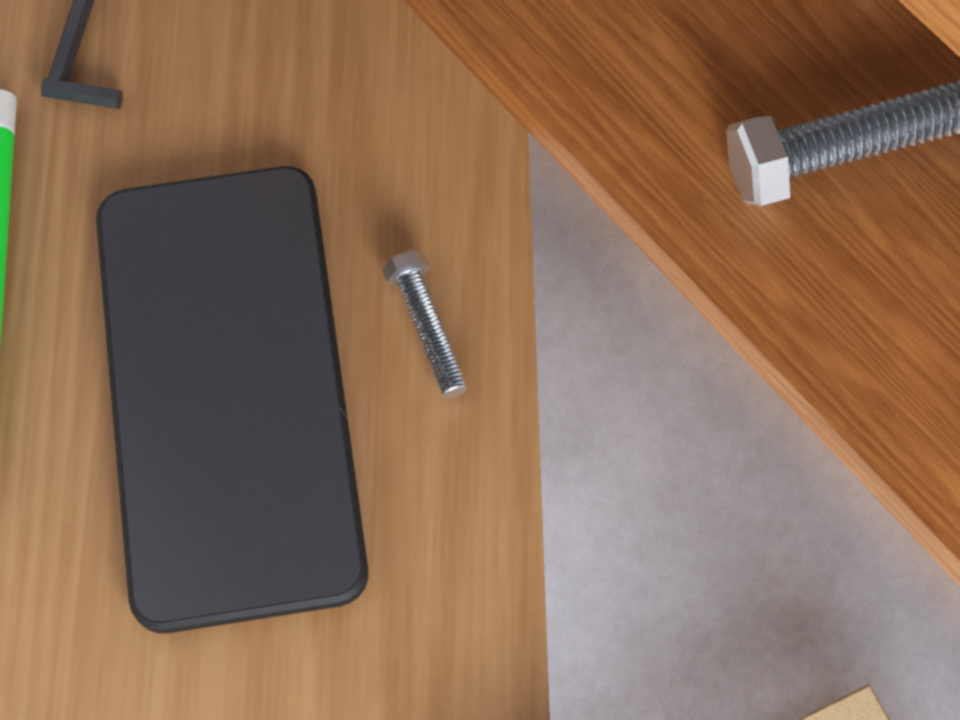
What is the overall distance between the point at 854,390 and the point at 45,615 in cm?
24.4

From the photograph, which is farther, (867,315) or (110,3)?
(110,3)

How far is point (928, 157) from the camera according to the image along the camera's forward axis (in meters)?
0.560

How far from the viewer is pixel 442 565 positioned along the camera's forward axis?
0.527 metres

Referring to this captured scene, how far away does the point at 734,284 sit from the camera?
0.544 m

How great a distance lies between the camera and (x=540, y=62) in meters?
0.574

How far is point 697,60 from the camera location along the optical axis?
0.574m

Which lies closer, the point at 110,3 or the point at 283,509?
the point at 283,509

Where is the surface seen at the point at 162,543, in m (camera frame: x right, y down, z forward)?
(-0.091, 0.053, 0.522)

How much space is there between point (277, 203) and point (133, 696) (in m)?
0.156

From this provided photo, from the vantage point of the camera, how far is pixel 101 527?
53.2cm

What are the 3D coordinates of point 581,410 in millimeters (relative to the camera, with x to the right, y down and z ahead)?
(31, 15, 544)

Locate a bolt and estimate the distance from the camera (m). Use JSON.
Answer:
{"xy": [425, 318], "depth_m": 0.546}

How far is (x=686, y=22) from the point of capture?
0.579m

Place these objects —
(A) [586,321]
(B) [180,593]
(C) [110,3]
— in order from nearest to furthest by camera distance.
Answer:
1. (B) [180,593]
2. (A) [586,321]
3. (C) [110,3]

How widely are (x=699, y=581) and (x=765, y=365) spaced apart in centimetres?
6.8

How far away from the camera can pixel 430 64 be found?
591 mm

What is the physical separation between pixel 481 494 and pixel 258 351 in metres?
0.080
